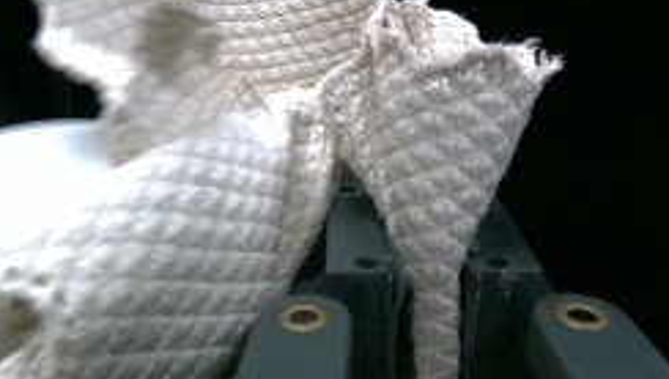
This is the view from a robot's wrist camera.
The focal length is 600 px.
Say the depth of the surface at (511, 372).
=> 82 millimeters.
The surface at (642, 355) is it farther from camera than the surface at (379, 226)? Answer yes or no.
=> No.
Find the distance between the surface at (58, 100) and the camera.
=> 1375 millimeters.
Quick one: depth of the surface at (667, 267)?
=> 882 millimeters.
